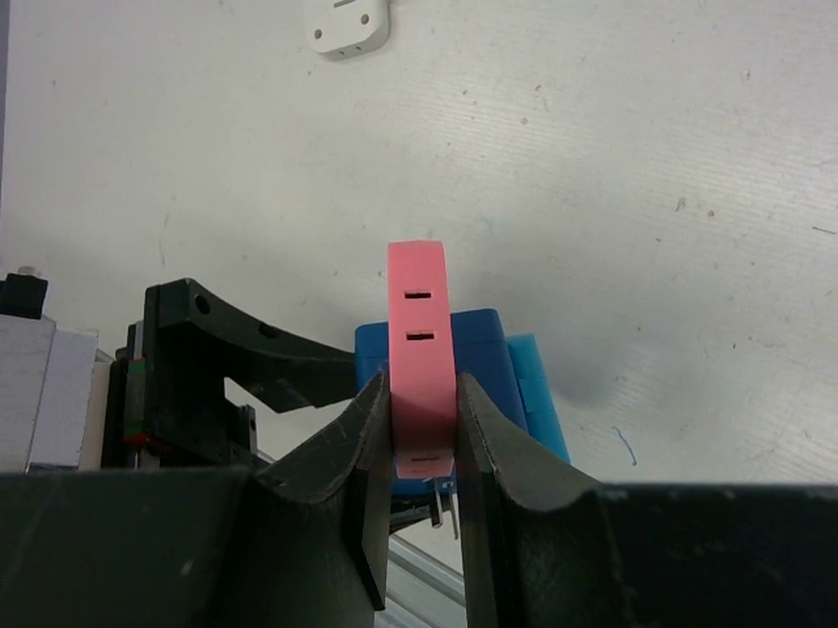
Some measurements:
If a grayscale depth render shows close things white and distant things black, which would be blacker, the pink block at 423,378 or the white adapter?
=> the white adapter
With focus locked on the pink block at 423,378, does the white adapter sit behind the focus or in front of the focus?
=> behind the focus
